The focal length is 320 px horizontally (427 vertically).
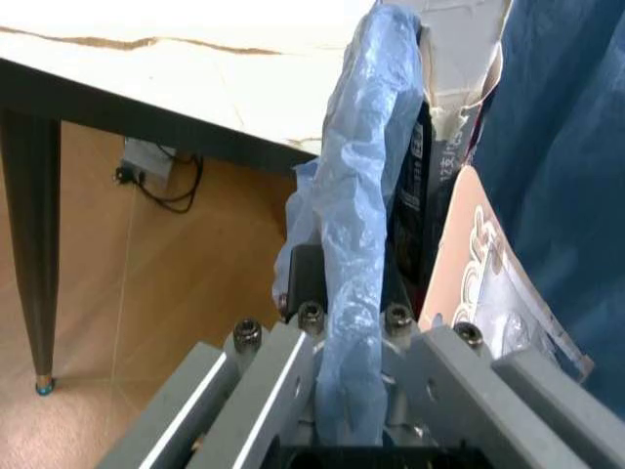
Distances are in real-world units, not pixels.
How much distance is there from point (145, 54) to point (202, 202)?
855 mm

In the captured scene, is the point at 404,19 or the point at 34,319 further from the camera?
the point at 34,319

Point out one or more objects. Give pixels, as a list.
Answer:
- crinkled blue bag (377,185)

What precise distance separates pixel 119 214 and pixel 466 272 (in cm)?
98.7

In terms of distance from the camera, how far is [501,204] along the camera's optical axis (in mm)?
213

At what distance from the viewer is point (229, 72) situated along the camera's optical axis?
0.769 ft

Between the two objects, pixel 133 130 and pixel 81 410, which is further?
pixel 81 410

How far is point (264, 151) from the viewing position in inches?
9.93

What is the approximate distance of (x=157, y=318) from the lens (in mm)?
854

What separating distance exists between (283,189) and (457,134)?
1.115 m

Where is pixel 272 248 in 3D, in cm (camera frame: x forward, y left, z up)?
(109.6, 13.3, -2.0)

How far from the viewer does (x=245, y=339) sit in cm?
9.3

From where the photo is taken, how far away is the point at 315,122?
25.9 cm

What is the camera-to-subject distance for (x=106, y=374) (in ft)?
2.494

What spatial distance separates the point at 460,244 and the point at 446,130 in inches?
1.43

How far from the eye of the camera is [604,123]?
0.164 m

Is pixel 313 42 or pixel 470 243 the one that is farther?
pixel 313 42

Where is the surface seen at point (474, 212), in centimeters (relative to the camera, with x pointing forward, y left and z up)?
(13.0, -6.7, 0.9)
